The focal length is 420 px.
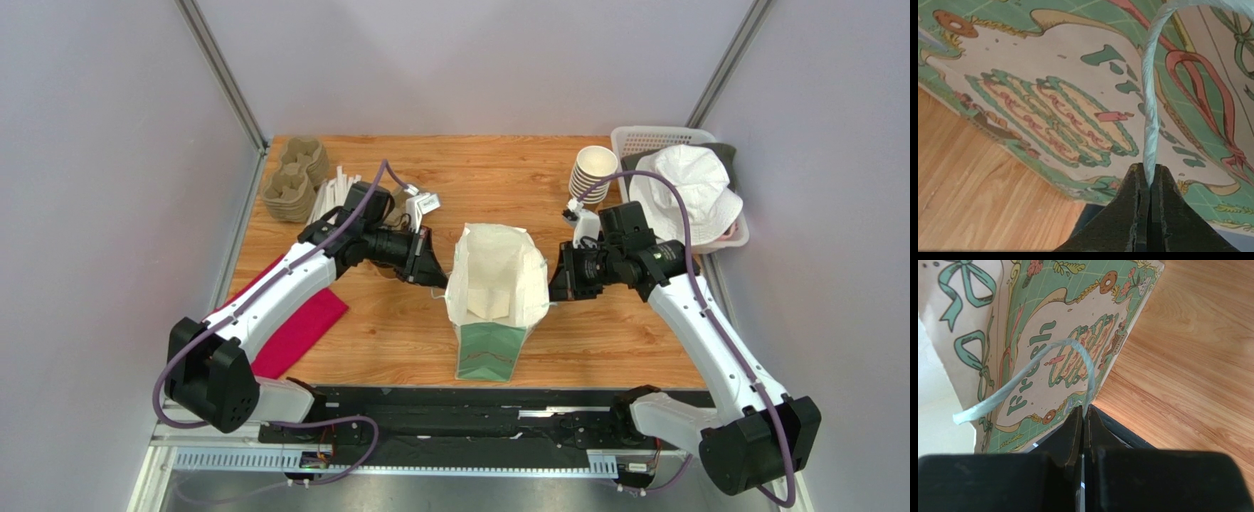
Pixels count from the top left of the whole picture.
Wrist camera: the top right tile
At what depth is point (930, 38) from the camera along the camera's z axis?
9.21 inches

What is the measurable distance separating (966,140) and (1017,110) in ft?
0.249

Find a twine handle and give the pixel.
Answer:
(1152, 109)

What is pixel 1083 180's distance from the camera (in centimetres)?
30.7

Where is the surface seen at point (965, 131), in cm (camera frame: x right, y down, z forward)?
(-8.3, 0.4, 31.6)

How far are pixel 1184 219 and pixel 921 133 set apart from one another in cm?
24.4

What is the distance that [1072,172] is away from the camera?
0.304 meters

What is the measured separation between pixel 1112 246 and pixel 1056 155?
0.214 m

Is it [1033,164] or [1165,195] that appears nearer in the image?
[1165,195]

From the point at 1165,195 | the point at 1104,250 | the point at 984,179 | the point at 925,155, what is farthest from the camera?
the point at 984,179

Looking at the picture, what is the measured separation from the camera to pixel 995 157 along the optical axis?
32.8 cm

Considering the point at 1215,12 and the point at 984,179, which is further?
the point at 984,179

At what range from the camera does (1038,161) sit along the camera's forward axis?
1.040ft

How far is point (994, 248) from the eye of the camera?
0.330 m

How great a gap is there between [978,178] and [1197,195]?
17.0 cm

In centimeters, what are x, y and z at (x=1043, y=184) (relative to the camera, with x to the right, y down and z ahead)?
(-3.3, 4.7, 35.3)

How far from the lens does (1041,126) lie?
261 mm

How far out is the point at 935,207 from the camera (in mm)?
305
